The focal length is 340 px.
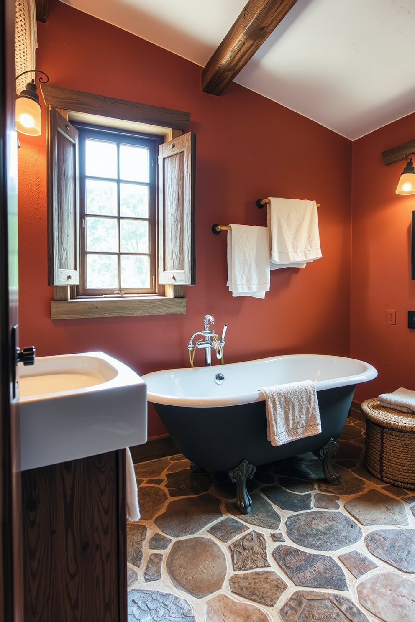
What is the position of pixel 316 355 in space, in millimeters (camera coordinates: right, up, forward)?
(840, -342, 2623)

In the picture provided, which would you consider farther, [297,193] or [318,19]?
[297,193]

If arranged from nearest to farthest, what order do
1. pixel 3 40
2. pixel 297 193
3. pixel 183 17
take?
pixel 3 40
pixel 183 17
pixel 297 193

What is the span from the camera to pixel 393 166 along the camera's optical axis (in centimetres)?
269

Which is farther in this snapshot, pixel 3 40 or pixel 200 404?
pixel 200 404

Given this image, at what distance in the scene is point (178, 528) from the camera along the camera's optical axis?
1.66m

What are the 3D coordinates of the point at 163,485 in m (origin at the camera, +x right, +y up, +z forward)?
(-0.26, -1.03, 2.02)

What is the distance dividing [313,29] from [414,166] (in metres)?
1.22

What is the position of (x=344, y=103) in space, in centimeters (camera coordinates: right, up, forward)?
(104, 158, 260)

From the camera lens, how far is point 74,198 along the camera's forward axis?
6.75 feet

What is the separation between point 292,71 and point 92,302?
2073 millimetres

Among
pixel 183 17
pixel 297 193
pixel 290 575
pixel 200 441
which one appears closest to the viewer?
pixel 290 575

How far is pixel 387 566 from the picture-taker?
142 cm

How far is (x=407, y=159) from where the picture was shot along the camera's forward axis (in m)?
2.52

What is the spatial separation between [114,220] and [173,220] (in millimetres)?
417

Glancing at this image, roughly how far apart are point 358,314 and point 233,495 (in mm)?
1942

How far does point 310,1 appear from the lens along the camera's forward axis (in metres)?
1.84

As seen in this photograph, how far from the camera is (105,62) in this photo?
6.98 ft

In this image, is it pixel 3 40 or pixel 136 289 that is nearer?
pixel 3 40

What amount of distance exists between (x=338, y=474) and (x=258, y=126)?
252cm

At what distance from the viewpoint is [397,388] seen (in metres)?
2.73

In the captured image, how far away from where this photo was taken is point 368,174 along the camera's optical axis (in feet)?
9.55

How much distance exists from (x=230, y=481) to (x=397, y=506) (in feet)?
2.96
